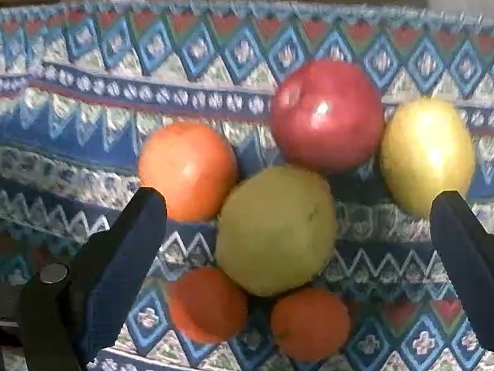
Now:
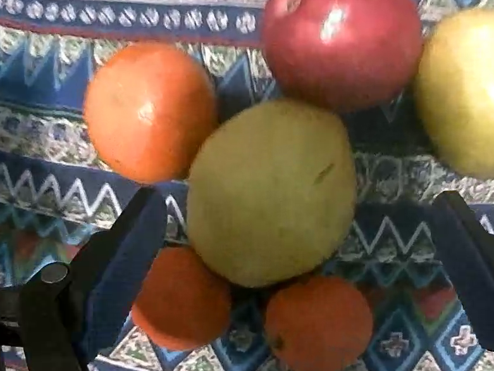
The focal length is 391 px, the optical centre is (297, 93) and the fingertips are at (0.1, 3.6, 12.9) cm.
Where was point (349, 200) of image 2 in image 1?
[332, 237]
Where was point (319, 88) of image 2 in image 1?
[310, 158]
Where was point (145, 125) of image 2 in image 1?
[187, 182]
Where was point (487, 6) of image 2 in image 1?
[443, 88]
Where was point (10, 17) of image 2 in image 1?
[63, 87]
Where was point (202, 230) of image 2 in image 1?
[226, 257]
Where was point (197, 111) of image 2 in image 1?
[224, 172]
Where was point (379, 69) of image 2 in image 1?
[352, 145]
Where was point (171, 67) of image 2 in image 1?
[205, 141]
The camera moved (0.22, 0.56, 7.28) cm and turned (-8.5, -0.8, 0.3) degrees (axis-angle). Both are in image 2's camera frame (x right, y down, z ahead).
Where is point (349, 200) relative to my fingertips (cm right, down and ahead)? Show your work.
Same point in image 1: (332, 237)
Lens distortion: too large to triangulate
Estimated depth: about 14.1 cm
Right of the camera = (x - centre x) * depth / focal length = (349 - 297) * 14.1 / 391 = 1.9 cm
Down from the camera = (y - centre y) * depth / focal length = (200 - 93) * 14.1 / 391 = 3.9 cm
From the fingertips = (right, down, depth) - fingertips = (1.9, 3.9, 14.1) - (0.1, 3.6, 12.9) = (1.8, 0.3, 1.2) cm
Would closing now pinch that exact spot? maybe
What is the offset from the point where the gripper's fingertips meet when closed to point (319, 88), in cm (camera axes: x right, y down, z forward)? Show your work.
Same point in image 1: (310, 158)
Lens distortion: small
With the camera's turn undone = (310, 158) rotated by (8.5, 0.8, -0.3) degrees = (315, 99)
Shift in y = 99 - 88 = 11 px
Pixels from centre = 99 - 93 = 6 px
Depth = (focal length * move down - pixels from centre * move ahead) / shift = (391 * 0.56 - 6 * 7.28) / 11 = (218.96 - 43.68) / 11 = 175.28 / 11 = 15.9 cm
Right of the camera = (x - centre x) * depth / focal length = (319 - 297) * 15.9 / 391 = 0.9 cm
Down from the camera = (y - centre y) * depth / focal length = (88 - 93) * 15.9 / 391 = -0.2 cm
From the fingertips = (right, down, depth) - fingertips = (0.9, -0.2, 15.9) - (0.1, 3.6, 12.9) = (0.8, -3.8, 3.0) cm
Would closing now pinch that exact spot? no
